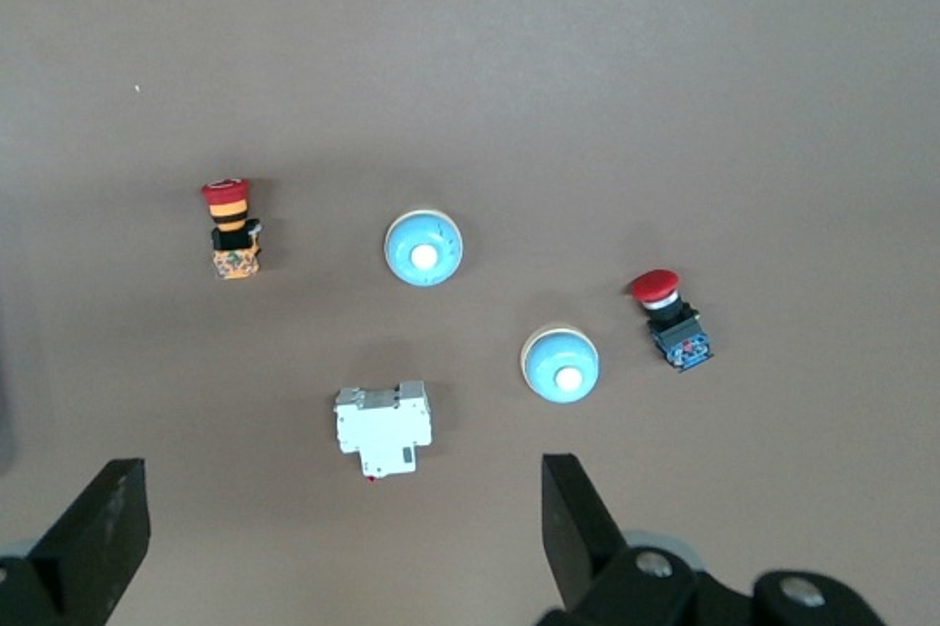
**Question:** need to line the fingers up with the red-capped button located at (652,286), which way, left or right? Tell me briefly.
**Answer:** In this image, the red-capped button located at (652,286) sits on the gripper's right.

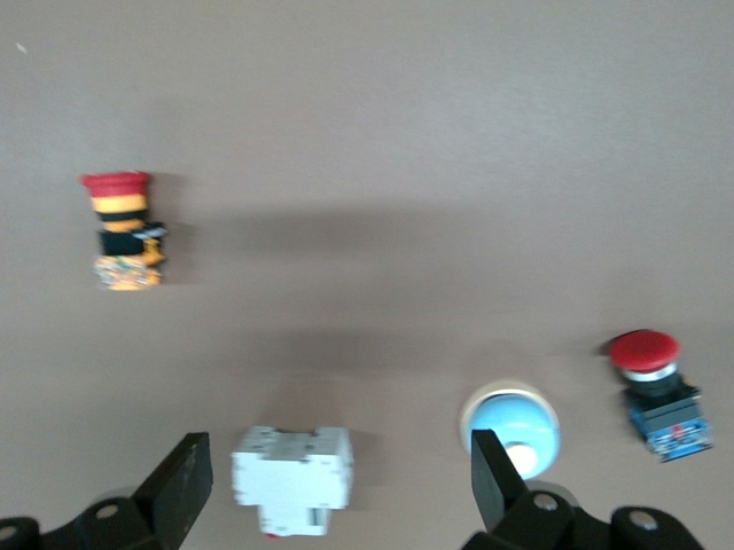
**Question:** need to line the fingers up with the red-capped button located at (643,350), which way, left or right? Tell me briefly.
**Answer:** In this image, the red-capped button located at (643,350) sits on the gripper's right.

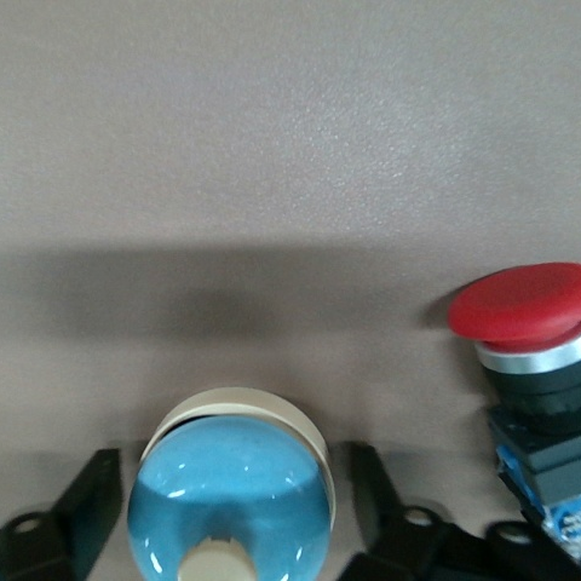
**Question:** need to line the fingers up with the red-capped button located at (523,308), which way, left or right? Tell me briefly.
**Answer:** In this image, the red-capped button located at (523,308) sits on the gripper's right.

